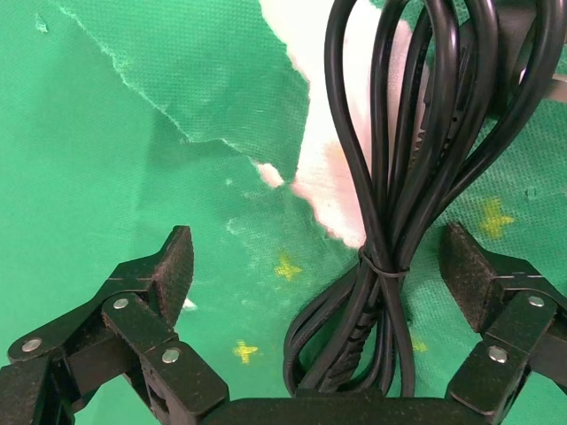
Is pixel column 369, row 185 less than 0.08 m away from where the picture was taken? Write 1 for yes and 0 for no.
0

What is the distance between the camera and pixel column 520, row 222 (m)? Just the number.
0.137

